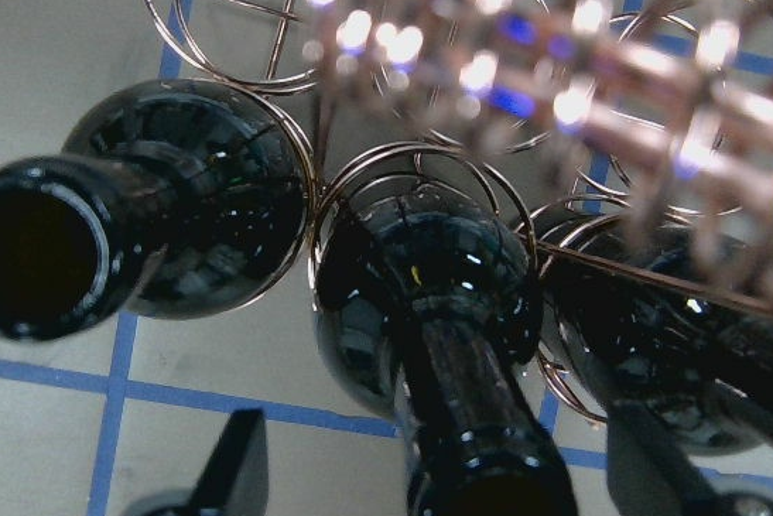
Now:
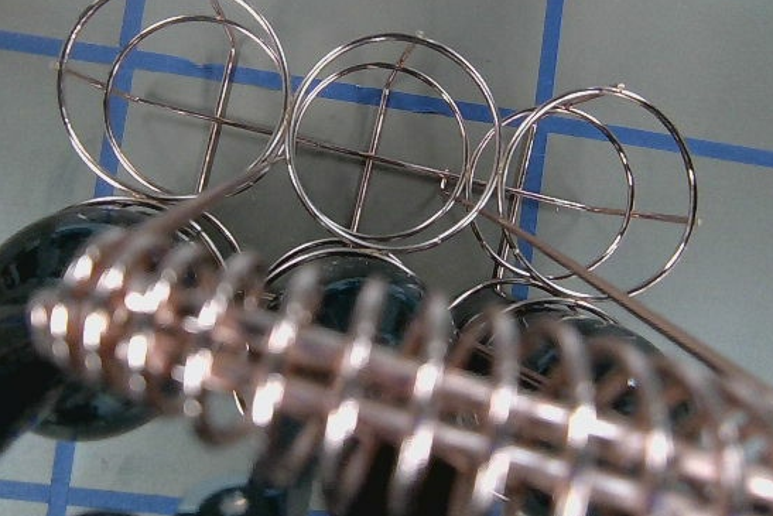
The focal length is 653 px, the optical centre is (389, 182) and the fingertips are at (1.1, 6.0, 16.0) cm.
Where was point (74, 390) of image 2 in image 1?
[171, 258]
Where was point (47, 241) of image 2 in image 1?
[131, 111]
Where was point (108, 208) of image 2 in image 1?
[188, 82]
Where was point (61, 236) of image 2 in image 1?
[145, 107]
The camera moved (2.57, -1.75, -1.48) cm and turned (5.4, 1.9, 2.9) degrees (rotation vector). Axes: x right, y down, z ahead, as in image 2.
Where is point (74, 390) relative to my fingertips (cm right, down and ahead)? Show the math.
Match in image 1: (171, 258)
Lens distortion: small
With the camera's turn undone = (171, 258) rotated by (-5.4, -1.9, -2.9) degrees = (149, 334)
Disparity in x = 149 - 74 = 75 px
Pixels from centre = 149 - 389 = -240 px
Depth = (focal length * move right - pixels from centre * move ahead) / disparity = (653 * 2.57 - (-240) * (-1.48)) / 75 = (1678.21 - 355.2) / 75 = 1323.01 / 75 = 17.6 cm
Right of the camera = (x - centre x) * depth / focal length = (74 - 389) * 17.6 / 653 = -8.5 cm
Down from the camera = (y - centre y) * depth / focal length = (390 - 182) * 17.6 / 653 = 5.6 cm
From the fingertips = (right, down, depth) - fingertips = (-8.5, 5.6, 17.6) - (1.1, 6.0, 16.0) = (-9.6, -0.4, 1.6) cm
If I closed now, would that point be between the fingertips? no
